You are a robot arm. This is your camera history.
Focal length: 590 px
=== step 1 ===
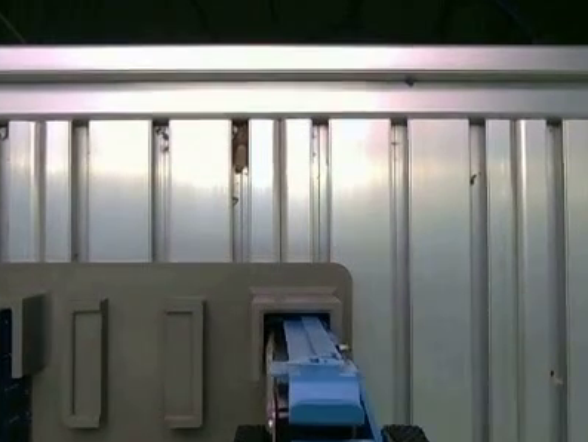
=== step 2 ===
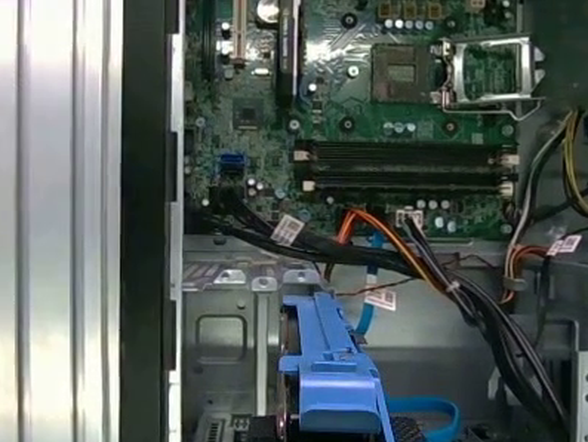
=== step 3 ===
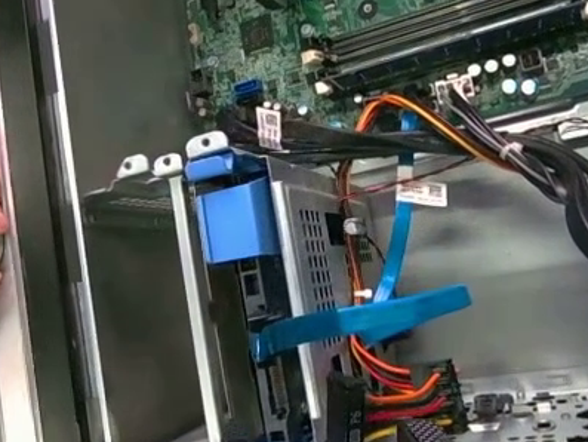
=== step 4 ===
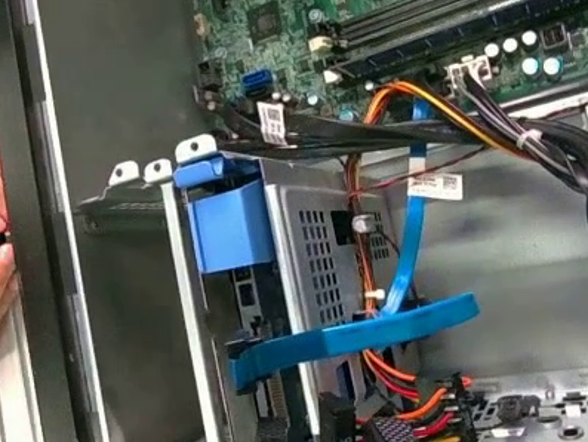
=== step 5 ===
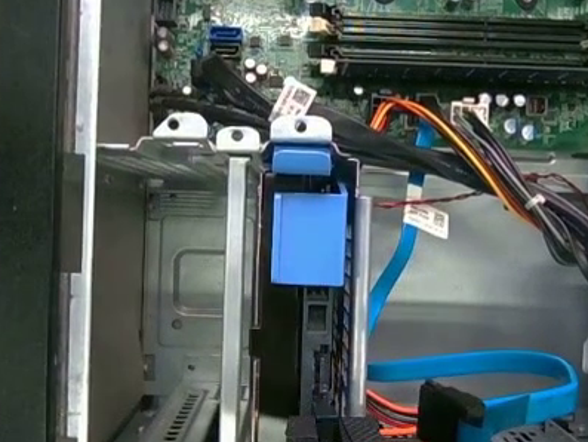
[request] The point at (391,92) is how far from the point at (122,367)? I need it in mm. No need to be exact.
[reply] 182 mm
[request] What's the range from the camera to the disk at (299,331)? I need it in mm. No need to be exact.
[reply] 174 mm
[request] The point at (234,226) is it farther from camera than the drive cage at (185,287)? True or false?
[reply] false
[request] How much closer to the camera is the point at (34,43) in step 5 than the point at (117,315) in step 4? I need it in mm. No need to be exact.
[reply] 105 mm
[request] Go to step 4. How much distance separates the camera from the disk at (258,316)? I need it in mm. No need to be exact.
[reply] 206 mm
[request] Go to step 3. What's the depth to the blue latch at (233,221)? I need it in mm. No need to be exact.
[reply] 217 mm
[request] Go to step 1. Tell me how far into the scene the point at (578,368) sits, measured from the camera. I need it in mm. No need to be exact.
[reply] 294 mm
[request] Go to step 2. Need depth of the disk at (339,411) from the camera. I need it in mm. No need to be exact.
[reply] 126 mm
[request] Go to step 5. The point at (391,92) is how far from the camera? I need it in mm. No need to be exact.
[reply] 290 mm
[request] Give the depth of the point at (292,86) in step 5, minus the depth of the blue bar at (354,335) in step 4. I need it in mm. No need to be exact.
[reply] 82 mm
